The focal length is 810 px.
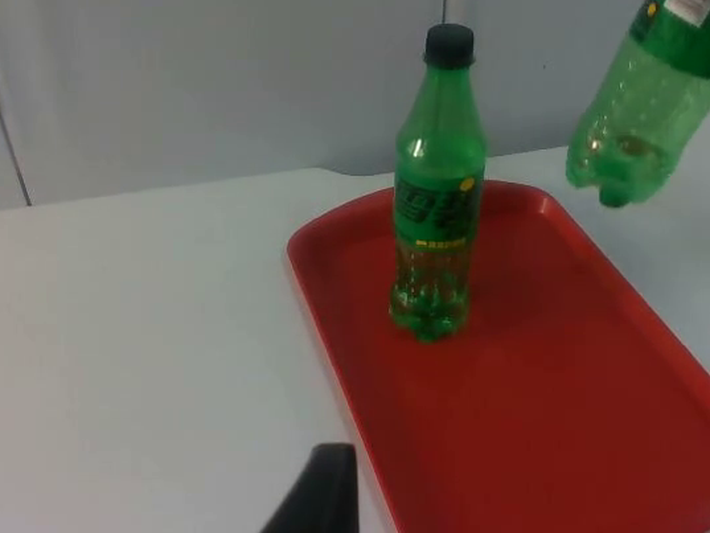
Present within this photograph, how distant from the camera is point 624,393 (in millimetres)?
581

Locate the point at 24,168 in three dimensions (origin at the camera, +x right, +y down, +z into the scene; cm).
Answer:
(-29.1, -8.6, 73.1)

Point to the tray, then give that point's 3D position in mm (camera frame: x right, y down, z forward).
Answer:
(587, 408), at (165, 100, 570)

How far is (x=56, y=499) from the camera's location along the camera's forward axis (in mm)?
518

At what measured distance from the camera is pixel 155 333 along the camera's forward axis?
631mm

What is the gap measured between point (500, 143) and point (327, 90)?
206mm

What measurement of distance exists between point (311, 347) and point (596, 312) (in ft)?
0.755

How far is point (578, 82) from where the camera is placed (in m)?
0.831

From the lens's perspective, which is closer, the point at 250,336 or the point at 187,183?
the point at 250,336

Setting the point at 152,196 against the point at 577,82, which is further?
the point at 577,82

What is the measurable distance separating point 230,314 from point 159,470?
15.1 centimetres

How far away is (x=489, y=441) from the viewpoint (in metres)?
0.549

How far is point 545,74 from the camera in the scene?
814 millimetres

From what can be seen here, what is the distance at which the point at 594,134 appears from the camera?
49.3 cm

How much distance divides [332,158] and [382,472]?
38.2cm

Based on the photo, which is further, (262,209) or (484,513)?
(262,209)

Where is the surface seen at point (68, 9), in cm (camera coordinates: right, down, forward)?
(-22.5, -20.1, 65.2)

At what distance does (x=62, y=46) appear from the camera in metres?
0.670
